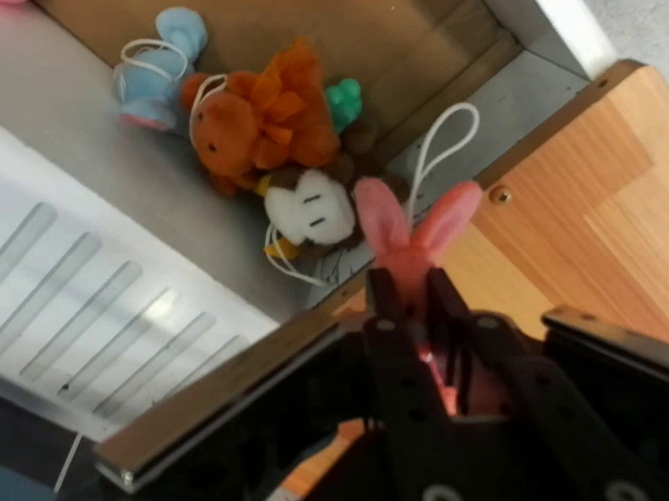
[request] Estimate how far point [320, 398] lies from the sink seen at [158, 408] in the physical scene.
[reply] sink not found
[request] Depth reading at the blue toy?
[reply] about 214 mm
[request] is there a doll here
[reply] yes
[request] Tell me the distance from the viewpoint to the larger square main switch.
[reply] no larger square main switch in this image
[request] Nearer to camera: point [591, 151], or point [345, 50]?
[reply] point [591, 151]
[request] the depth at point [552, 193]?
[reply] about 180 mm
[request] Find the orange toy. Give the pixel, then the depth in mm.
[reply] [277, 125], 203 mm
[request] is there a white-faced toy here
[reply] yes
